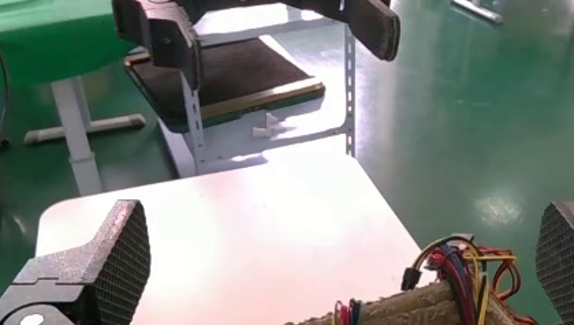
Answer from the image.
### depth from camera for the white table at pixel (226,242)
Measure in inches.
37.0 in.

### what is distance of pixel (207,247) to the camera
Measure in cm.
93.0 cm.

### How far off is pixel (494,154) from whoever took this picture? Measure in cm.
219.4 cm.

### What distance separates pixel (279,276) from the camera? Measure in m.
0.863 m.

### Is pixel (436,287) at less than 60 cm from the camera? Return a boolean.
True

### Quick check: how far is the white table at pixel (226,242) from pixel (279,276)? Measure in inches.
4.8 in.

